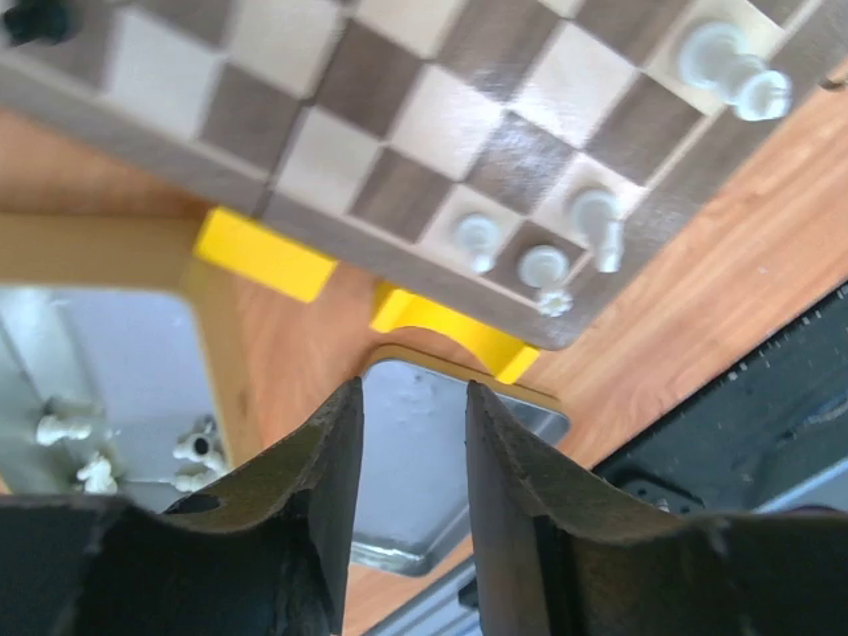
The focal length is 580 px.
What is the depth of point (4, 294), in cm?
26.3
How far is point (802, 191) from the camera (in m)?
0.237
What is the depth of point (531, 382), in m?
0.308
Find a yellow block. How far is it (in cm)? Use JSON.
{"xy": [239, 245], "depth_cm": 22.1}
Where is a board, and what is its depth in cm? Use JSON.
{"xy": [365, 119], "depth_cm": 19.0}
